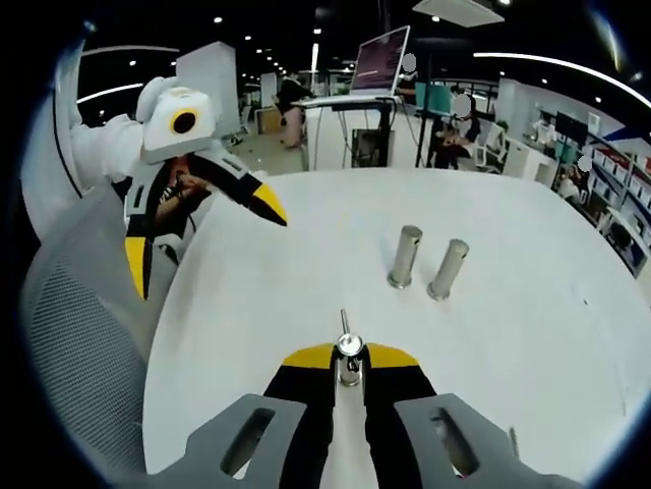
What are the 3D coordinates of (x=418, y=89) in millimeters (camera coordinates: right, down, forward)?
(649, -1284, 1294)

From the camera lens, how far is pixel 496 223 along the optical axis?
31.5cm

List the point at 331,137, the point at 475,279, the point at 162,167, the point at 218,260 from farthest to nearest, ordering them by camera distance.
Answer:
the point at 331,137
the point at 218,260
the point at 475,279
the point at 162,167

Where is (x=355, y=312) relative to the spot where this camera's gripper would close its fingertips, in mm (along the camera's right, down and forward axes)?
(13, -4, 68)

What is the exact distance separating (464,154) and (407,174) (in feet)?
6.339

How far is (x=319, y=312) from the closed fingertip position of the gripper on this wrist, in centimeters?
7.1

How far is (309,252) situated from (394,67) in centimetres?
54.4

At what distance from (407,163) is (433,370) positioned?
6.626 ft

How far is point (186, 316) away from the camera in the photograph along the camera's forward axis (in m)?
0.181

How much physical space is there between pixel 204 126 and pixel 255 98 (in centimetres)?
511.1

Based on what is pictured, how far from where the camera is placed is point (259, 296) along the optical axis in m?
0.206

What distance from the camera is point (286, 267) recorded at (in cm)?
23.9

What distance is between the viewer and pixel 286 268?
0.781ft

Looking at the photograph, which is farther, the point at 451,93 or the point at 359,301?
the point at 451,93

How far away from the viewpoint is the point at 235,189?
0.197 metres

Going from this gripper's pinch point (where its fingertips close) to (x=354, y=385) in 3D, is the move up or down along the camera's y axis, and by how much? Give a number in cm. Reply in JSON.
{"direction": "down", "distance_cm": 4.1}

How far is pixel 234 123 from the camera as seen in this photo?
3.161 m

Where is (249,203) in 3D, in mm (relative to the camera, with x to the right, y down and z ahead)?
(-88, -47, 202)

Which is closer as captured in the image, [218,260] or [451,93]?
[218,260]

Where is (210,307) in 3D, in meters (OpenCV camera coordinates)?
(-0.133, 0.060, 0.193)

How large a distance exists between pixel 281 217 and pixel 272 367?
0.459 feet

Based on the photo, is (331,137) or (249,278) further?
(331,137)

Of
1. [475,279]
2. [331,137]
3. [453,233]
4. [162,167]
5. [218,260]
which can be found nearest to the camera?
[162,167]

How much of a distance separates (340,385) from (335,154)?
6.013 feet

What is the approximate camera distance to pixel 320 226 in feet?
0.981

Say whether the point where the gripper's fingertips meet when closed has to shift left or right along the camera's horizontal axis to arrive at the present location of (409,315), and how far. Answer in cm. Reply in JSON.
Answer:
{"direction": "right", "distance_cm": 6.3}

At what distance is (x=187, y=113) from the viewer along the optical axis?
12.4 cm
